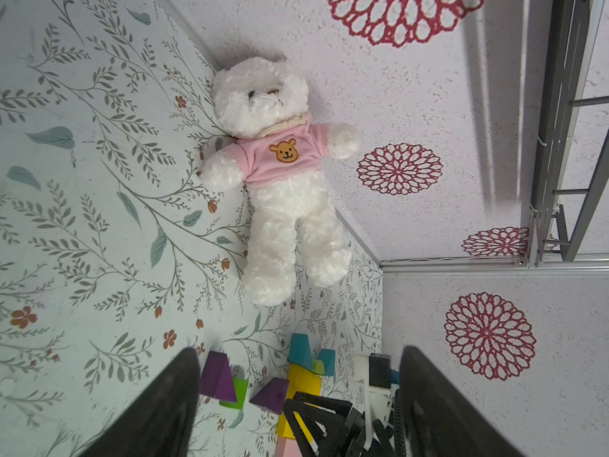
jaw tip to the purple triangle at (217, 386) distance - 10.9 in
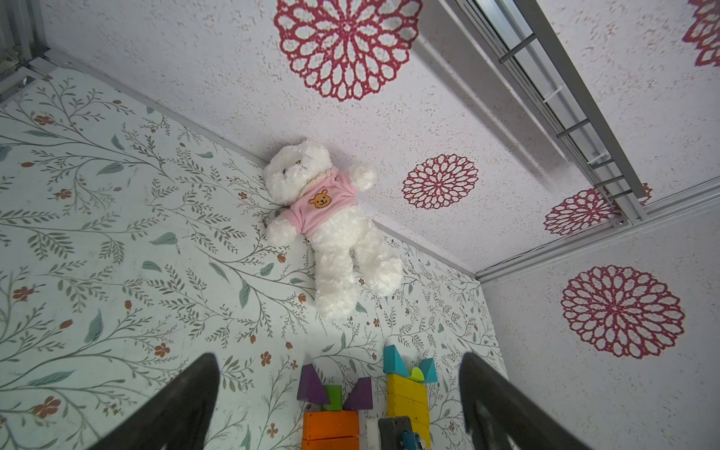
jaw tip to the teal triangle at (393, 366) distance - 16.1 in
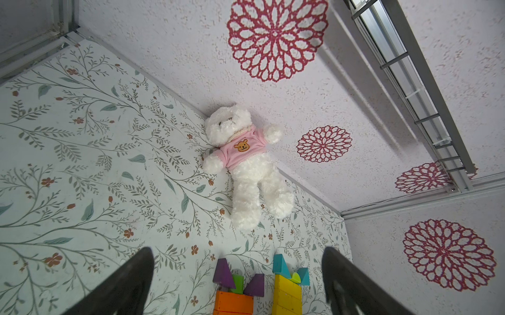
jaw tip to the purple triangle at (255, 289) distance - 14.3 in
